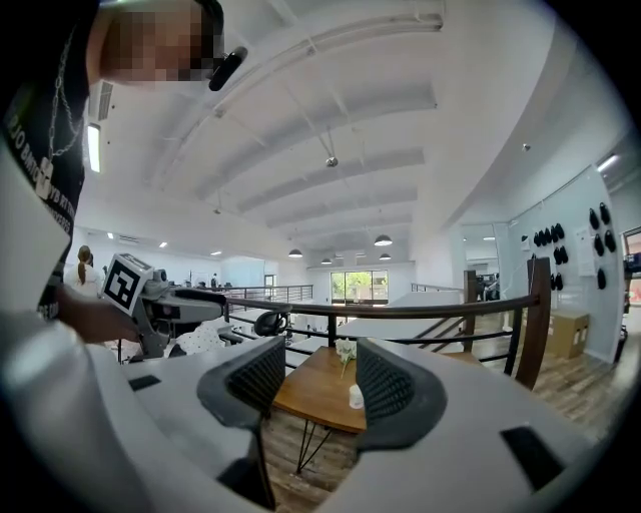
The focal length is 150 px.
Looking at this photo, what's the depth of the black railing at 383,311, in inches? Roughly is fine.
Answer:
37 inches
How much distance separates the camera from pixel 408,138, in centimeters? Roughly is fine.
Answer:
211 centimeters
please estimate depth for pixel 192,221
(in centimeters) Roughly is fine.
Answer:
389 centimeters
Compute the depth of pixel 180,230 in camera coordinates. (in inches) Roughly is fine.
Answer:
145 inches
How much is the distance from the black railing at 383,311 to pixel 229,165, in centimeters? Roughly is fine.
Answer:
378 centimeters
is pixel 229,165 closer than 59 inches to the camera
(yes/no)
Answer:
no
